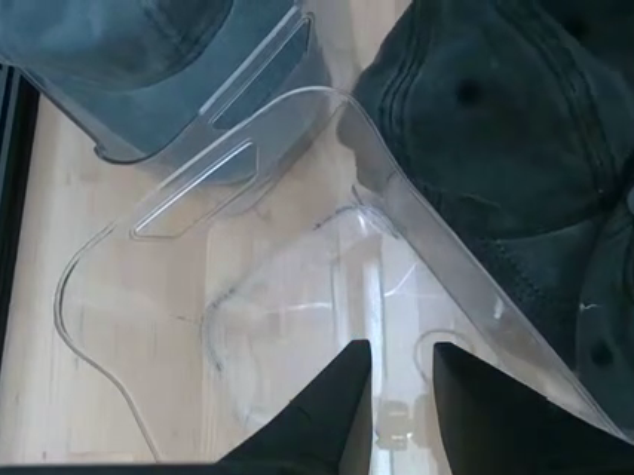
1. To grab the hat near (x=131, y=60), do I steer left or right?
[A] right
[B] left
B
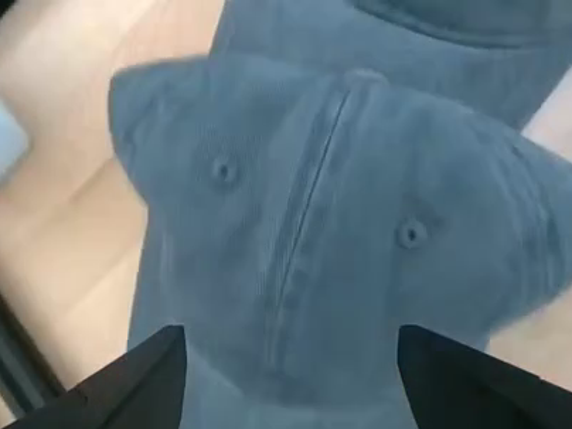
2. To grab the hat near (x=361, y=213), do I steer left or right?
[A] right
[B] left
A
